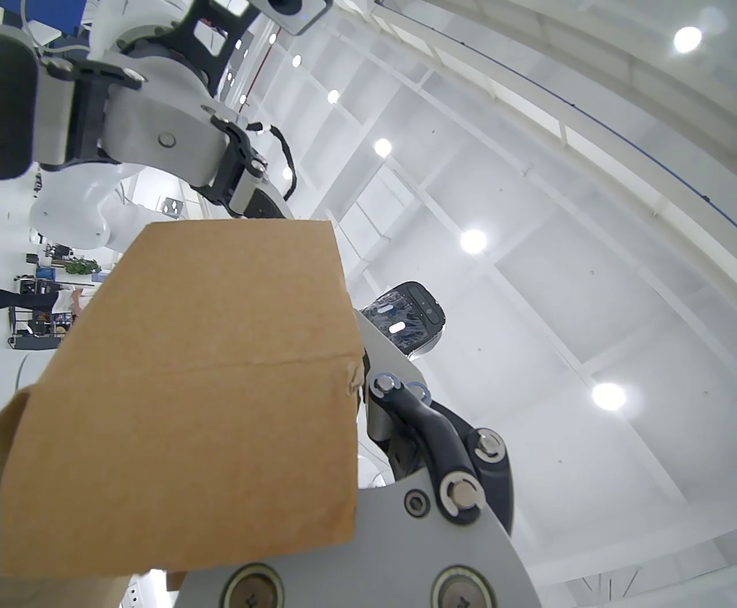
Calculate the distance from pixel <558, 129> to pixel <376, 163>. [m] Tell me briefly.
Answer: In the real scene, pixel <558, 129> and pixel <376, 163> are separated by 3.6 meters, point to point.
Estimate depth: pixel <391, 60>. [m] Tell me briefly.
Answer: Seen from the camera, pixel <391, 60> lies at a depth of 5.6 meters.
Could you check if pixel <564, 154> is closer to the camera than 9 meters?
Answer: yes
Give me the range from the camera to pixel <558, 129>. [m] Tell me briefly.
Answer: The range from the camera to pixel <558, 129> is 3.7 meters.
